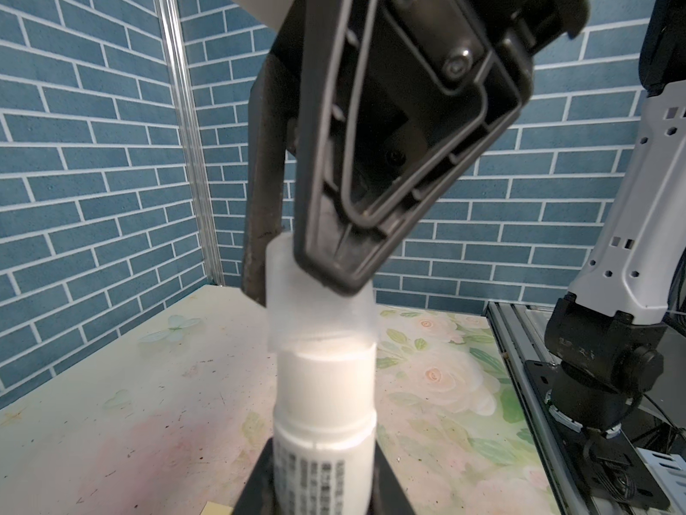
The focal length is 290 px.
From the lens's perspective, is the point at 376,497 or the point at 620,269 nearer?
the point at 376,497

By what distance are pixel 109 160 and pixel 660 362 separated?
0.838 meters

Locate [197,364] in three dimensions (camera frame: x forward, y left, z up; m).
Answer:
(0.464, 0.251, -0.173)

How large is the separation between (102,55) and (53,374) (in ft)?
1.788

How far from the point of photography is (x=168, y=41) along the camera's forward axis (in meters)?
0.645

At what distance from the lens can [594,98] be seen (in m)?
0.541

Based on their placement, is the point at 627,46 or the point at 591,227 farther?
the point at 591,227

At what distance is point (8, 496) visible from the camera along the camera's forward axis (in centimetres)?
25.9

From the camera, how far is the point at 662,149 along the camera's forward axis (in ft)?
0.917

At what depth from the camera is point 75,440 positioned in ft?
1.061

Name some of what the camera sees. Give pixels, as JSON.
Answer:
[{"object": "white glue stick", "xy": [326, 401]}]

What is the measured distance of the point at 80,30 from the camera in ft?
1.598

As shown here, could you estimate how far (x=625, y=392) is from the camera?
31.4 centimetres

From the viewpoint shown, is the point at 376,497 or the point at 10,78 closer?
the point at 376,497

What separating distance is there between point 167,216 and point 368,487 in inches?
29.71

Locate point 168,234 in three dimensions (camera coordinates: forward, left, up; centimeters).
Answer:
(67.2, 42.8, 4.9)

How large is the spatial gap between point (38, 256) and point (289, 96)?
575mm

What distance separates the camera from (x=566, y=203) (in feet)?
1.939
